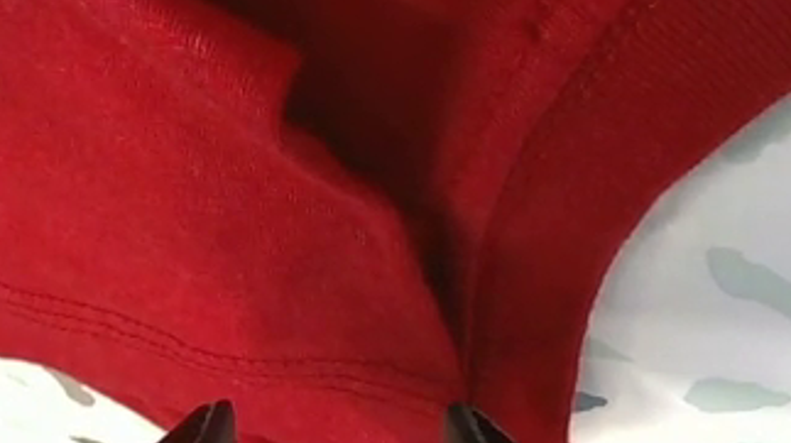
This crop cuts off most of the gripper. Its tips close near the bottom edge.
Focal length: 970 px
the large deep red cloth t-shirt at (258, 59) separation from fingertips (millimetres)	62
